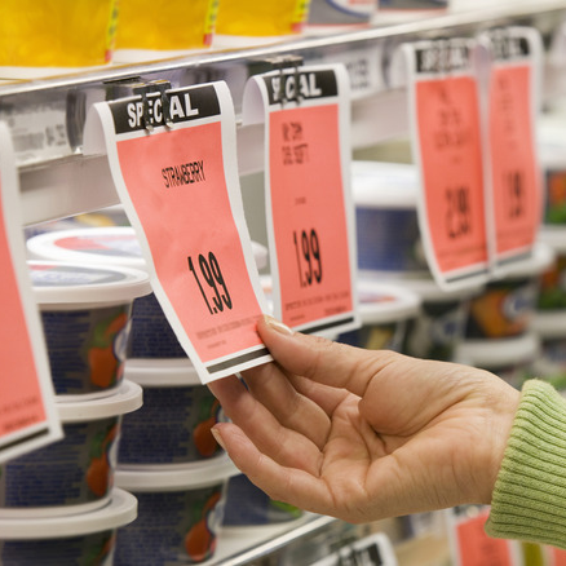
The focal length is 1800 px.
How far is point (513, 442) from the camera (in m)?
1.046
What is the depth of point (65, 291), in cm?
94.5
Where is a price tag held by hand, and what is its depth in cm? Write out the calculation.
Location: (189, 217)
Edges: (153, 96), (233, 372)
Size in pixels = √((233 − 153)² + (372 − 96)²) = 287 px
Physical size ≈ 14.8 cm
Depth = focal length × physical size ÷ size in pixels = 1800 × 14.8 ÷ 287 = 92.8 cm
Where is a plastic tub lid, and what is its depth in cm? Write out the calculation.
Location: (102, 247)
Edges: (27, 244), (265, 255)
Size in pixels = √((265 − 27)² + (255 − 244)²) = 238 px
Physical size ≈ 13.8 cm
Depth = focal length × physical size ÷ size in pixels = 1800 × 13.8 ÷ 238 = 104.4 cm
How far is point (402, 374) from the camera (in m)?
1.036
